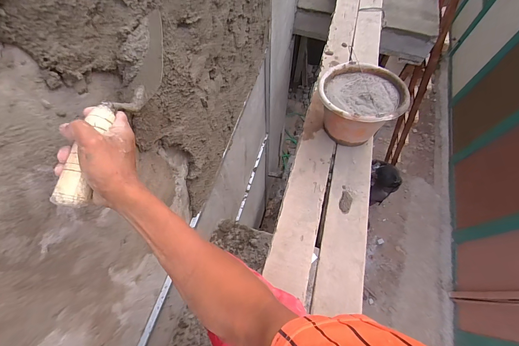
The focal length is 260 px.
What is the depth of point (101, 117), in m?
0.319
